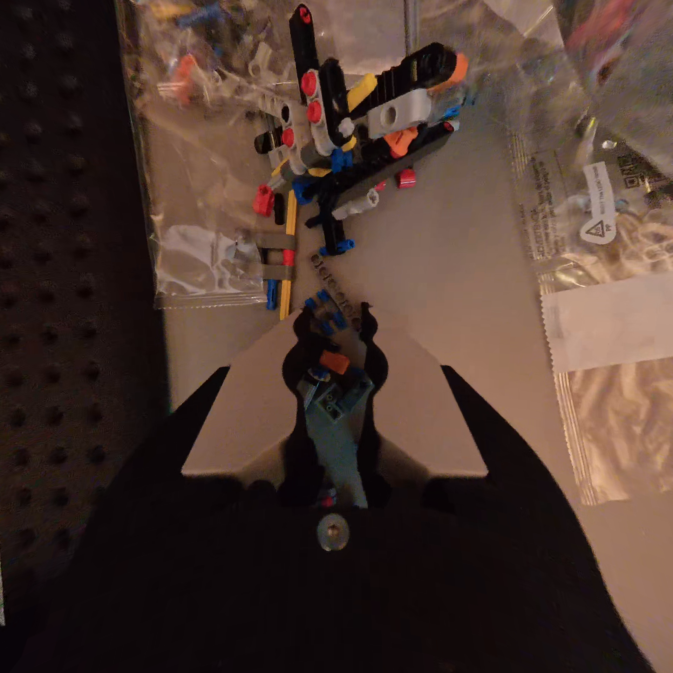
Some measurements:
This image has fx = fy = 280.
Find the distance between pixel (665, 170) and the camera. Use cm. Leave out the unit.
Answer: 12.6
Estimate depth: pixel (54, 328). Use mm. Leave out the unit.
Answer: 150
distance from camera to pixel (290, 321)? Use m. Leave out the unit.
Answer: 0.117
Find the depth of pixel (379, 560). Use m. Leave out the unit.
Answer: 0.046
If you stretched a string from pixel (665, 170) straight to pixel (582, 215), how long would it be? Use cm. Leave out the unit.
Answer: 3.2
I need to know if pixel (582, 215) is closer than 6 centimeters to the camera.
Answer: no
